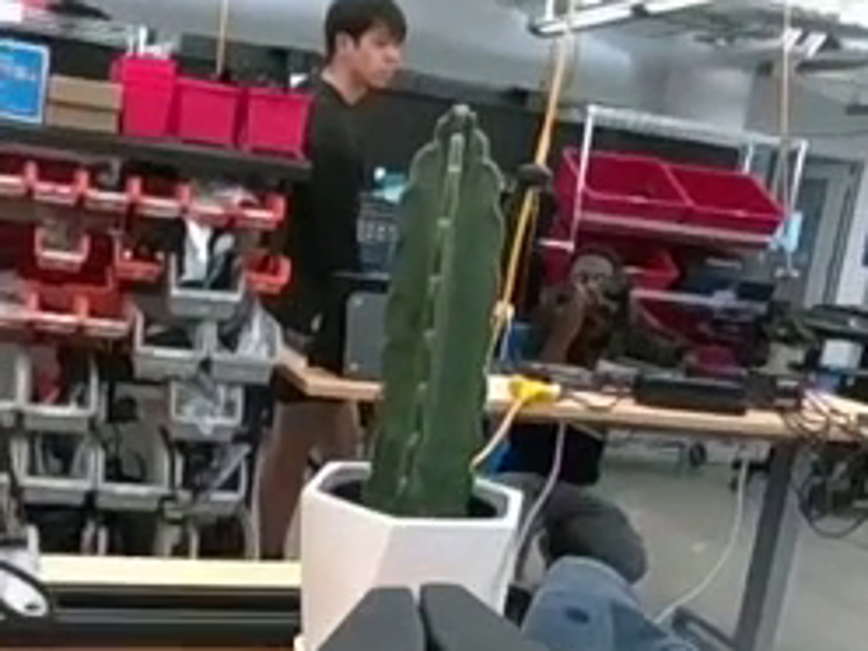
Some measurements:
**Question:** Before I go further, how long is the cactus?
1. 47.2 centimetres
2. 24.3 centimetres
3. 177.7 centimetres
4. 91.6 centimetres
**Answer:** 2

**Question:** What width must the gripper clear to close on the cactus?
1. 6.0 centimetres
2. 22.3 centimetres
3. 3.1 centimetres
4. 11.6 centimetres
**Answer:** 1

